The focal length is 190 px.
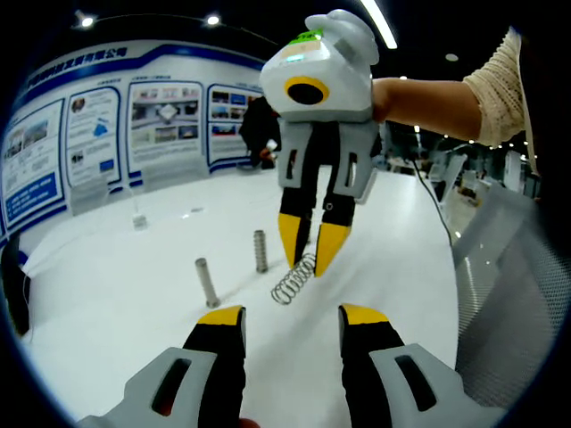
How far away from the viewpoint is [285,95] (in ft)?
0.348

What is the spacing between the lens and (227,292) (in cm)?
20.1

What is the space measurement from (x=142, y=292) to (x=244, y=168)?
97.7cm

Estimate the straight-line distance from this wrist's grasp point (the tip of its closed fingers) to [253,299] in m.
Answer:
0.095

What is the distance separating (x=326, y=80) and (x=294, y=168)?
7.7 centimetres

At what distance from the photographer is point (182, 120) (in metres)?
1.664

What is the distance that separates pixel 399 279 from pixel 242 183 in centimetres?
78.1

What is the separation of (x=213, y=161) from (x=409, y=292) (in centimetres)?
234.9

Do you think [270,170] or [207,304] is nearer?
[207,304]

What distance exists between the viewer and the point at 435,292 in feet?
0.581

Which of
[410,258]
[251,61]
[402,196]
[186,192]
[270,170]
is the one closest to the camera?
[410,258]

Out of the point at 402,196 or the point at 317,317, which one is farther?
the point at 402,196

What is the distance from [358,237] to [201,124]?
2.219m

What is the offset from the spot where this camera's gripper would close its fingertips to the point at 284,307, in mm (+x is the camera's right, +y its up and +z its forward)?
(-8, -35, 69)

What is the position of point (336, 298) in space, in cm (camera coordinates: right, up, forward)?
(5.4, -8.9, 19.4)

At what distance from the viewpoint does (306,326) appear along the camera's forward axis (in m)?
0.159

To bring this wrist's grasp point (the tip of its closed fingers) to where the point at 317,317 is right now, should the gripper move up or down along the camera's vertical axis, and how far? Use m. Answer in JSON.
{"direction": "down", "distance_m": 0.040}

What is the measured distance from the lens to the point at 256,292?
20.5 cm

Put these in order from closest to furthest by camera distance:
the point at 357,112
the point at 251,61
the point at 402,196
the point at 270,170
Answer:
the point at 357,112
the point at 402,196
the point at 270,170
the point at 251,61

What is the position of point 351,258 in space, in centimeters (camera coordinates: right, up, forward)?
(9.4, -6.0, 27.1)

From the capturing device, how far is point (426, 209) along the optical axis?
504 millimetres

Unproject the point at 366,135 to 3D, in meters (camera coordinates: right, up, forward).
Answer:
(0.058, 0.062, 0.123)

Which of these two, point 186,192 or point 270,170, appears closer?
point 186,192

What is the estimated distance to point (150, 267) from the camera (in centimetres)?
22.9

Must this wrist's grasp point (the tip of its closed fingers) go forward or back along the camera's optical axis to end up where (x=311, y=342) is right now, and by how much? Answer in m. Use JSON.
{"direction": "forward", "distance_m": 0.025}

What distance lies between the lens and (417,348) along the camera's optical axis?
0.152 ft

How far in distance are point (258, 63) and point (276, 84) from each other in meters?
3.021
